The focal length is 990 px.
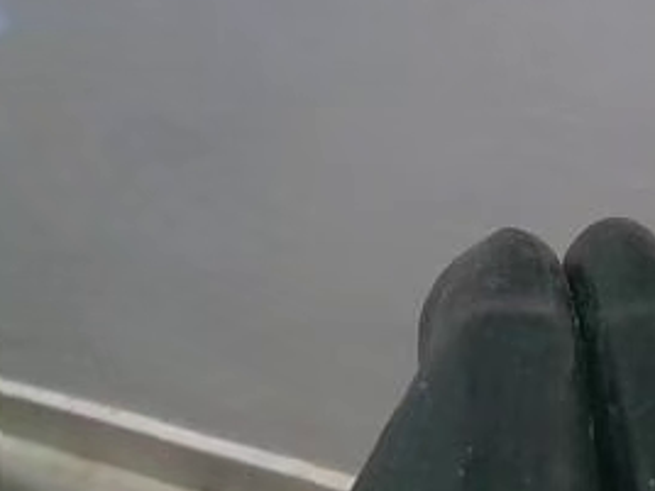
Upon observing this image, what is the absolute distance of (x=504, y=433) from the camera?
0.207 ft

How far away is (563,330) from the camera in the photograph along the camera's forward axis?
0.074 metres

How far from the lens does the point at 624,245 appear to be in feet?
0.287

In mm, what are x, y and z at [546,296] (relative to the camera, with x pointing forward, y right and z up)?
(77, 18, -4)

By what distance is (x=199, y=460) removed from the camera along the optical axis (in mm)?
1071

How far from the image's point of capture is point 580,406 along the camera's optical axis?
67 mm

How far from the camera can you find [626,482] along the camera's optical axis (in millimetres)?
62

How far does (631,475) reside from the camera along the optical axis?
62mm

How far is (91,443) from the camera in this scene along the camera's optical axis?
3.798ft

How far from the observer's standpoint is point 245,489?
1.061 m
